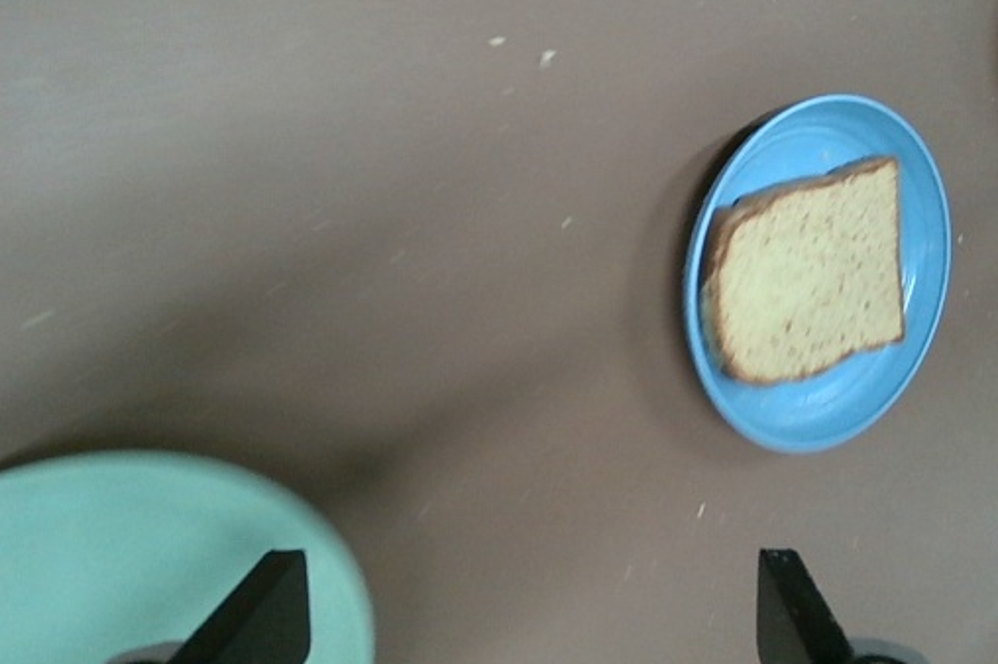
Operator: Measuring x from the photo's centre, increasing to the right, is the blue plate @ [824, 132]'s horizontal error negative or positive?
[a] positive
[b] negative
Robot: a
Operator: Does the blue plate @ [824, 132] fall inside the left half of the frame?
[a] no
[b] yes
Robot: a
